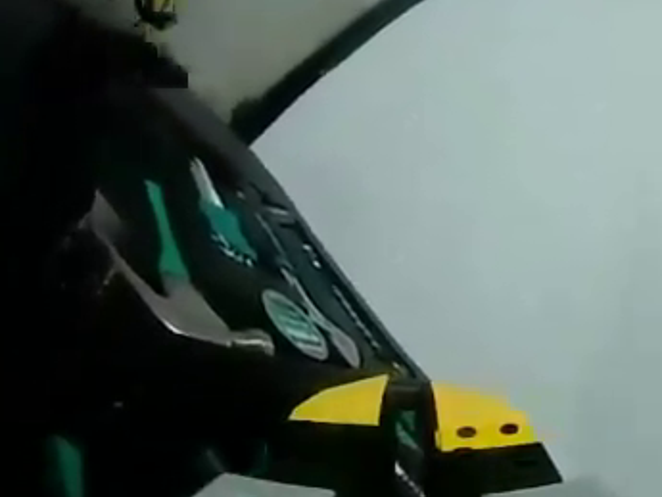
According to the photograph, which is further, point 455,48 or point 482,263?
point 455,48

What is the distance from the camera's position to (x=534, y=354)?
54.0 centimetres

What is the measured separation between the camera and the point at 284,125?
96.3 cm

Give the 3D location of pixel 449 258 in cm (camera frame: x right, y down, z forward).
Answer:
(19.7, 1.8, 65.7)

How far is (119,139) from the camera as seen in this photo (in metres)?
0.214

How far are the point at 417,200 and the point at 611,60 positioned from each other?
50.4 cm

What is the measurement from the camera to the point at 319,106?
934 millimetres

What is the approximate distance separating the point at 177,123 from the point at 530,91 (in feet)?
2.150

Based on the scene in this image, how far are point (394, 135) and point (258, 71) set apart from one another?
387 mm

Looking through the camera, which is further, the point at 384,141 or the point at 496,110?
the point at 384,141

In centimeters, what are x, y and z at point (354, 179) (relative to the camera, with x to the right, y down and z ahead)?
(4.5, -13.9, 80.9)

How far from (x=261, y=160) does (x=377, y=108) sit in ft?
1.008

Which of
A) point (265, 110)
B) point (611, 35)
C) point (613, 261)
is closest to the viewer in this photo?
point (613, 261)

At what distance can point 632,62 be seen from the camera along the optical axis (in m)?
0.583

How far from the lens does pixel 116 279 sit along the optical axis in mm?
132

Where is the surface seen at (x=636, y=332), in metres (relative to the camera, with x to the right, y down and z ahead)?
(0.436, 0.144, 0.466)

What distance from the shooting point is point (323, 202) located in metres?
0.826

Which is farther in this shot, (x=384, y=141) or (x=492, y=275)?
(x=384, y=141)

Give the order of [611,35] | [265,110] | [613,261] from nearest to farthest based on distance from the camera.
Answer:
[613,261]
[611,35]
[265,110]

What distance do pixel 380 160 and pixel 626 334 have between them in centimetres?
55.8

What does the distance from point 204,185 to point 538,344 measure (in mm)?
508

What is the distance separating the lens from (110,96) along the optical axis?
23.9 centimetres

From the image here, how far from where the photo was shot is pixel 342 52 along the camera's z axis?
0.944 metres
